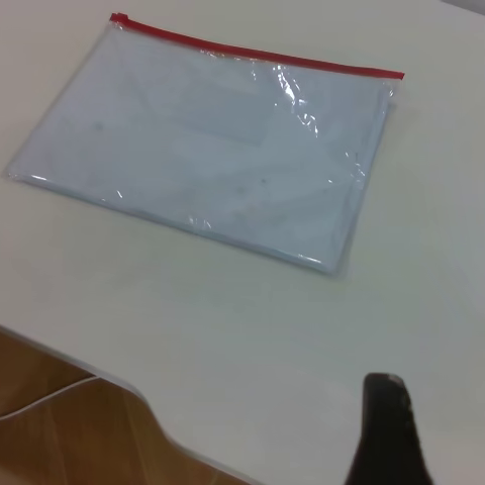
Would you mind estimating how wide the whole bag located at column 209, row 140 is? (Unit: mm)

Approximately 319 mm.

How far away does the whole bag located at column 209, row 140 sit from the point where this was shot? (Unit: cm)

The camera is 60.2 cm from the whole bag located at column 209, row 140.

